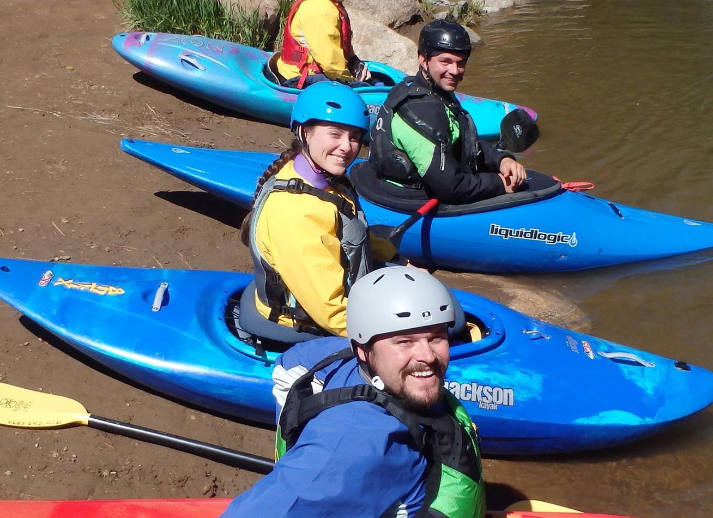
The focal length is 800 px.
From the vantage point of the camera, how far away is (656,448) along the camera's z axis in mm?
3815

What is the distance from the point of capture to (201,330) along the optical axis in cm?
372

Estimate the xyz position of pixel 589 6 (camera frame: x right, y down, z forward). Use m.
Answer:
(3.40, -3.67, 11.55)

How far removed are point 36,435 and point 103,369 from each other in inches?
21.9

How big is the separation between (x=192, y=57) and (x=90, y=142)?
131cm

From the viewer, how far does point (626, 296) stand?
5.08 meters

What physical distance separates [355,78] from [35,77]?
276cm

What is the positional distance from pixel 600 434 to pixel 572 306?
1518mm

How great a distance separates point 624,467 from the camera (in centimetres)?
373

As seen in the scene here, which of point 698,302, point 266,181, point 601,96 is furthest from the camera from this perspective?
point 601,96

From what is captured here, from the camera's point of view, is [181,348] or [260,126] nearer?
[181,348]

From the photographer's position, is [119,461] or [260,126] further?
[260,126]

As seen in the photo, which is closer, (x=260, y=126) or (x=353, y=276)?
(x=353, y=276)

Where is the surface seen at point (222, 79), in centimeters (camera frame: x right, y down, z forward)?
(-113, -152, 698)

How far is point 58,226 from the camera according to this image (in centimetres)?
514

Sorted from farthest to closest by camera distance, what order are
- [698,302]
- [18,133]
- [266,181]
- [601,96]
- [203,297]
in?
[601,96]
[18,133]
[698,302]
[203,297]
[266,181]

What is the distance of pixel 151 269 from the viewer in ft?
13.4

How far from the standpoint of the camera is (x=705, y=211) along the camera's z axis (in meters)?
6.00

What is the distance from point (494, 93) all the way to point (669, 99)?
179cm

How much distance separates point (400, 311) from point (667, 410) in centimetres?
232

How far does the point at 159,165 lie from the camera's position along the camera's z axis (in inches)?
214

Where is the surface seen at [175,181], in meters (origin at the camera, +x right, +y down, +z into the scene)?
(-1.31, -0.56, 5.96)

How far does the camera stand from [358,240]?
3142 millimetres
